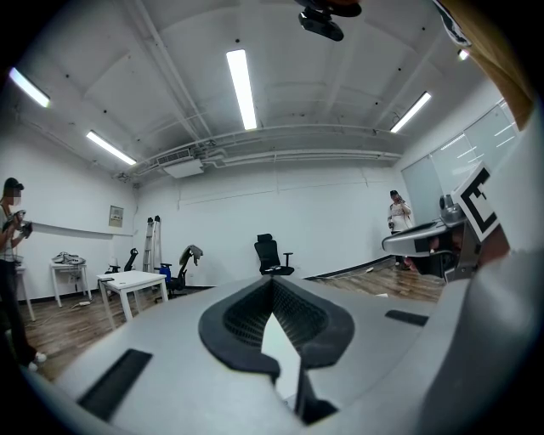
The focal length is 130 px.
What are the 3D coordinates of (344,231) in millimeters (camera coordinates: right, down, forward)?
(1796, 410, 2793)

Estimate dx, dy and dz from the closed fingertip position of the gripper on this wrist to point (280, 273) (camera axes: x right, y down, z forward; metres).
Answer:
(0.177, 1.008, 2.036)

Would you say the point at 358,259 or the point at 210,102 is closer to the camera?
the point at 210,102

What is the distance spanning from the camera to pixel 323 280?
2.45m

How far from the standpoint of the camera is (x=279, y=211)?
2932mm

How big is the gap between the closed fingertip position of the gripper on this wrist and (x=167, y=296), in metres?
1.80

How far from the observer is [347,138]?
3.02 metres

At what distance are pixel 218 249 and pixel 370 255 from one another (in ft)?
12.18

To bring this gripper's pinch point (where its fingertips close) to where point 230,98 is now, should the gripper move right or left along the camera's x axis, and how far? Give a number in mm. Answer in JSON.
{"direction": "left", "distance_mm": 725}

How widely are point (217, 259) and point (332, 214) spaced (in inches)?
114.69

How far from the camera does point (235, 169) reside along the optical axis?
3172mm

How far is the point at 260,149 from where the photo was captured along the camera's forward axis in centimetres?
302.8

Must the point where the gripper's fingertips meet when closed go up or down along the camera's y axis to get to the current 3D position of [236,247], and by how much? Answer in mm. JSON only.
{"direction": "down", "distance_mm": 698}

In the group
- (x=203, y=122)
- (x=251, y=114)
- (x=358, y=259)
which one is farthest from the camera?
(x=358, y=259)

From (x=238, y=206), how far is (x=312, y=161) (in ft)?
7.37

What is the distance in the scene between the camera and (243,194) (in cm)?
302.6

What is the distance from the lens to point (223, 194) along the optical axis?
9.958ft

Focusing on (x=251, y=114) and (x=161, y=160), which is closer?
(x=251, y=114)

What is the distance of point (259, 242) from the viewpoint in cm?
260.3

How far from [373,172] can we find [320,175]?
70.37 inches

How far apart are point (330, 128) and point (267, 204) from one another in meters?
2.50

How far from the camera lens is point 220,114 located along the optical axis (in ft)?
6.97

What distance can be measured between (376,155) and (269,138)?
2971 millimetres

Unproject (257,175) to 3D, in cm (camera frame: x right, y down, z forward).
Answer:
(-29.2, -98.2, 312.3)

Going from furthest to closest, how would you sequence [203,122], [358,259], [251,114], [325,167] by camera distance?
1. [325,167]
2. [358,259]
3. [203,122]
4. [251,114]

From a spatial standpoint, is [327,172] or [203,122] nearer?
[203,122]

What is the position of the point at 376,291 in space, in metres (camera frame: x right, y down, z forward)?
(1.698, 1.229, 1.485)
